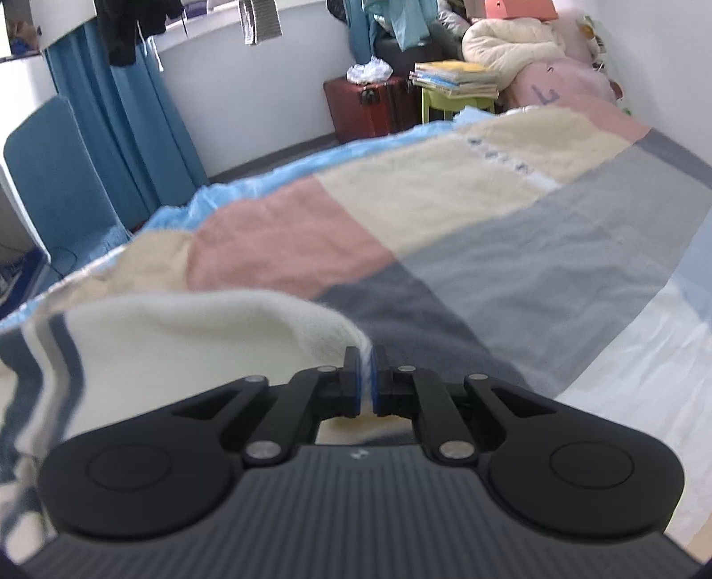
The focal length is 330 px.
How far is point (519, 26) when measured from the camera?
1043mm

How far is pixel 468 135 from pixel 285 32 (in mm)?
1705

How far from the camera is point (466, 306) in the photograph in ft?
0.720

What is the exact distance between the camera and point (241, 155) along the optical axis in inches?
73.15

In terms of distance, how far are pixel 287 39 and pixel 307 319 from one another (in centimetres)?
198.7

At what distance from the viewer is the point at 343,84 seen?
4.982ft

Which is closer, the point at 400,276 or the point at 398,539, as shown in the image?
the point at 398,539

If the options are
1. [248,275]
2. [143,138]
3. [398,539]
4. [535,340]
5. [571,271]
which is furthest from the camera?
[143,138]

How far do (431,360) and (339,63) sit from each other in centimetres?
207.3

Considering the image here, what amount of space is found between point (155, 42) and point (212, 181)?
37.10 inches

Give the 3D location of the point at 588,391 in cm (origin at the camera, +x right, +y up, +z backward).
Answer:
(13.6, -6.9, -15.4)

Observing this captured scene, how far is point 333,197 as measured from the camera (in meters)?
0.347

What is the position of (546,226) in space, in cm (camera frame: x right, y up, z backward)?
(16.6, 4.4, -26.0)

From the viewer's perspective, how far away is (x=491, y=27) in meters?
1.098

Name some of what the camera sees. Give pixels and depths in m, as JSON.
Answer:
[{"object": "sweater", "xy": [177, 338], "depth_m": 0.222}]

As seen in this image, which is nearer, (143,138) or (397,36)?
(397,36)

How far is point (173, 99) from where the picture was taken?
146.1 centimetres

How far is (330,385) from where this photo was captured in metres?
0.095
